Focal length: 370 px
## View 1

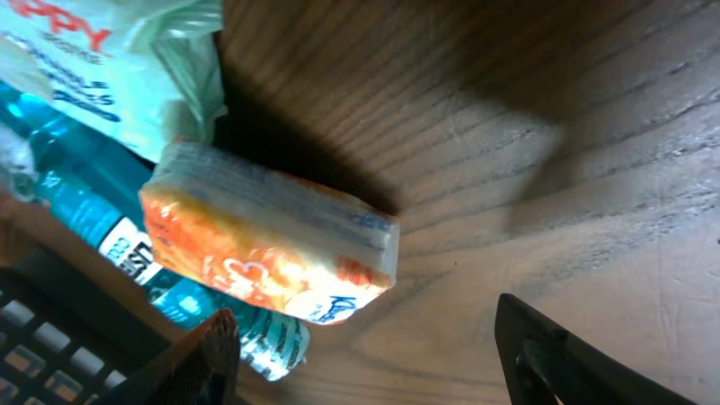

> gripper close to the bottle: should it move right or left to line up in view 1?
left
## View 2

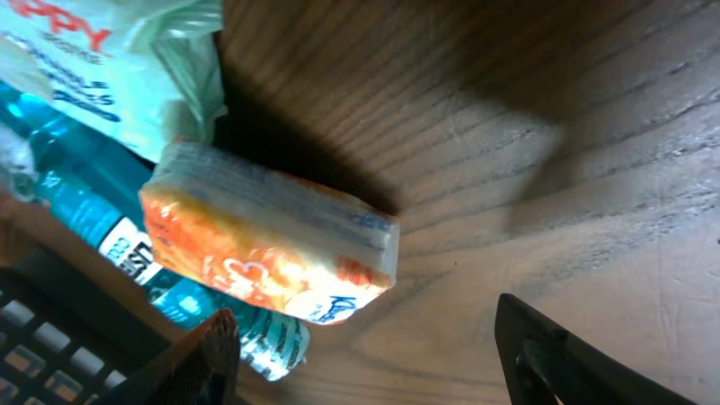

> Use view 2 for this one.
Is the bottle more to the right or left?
left
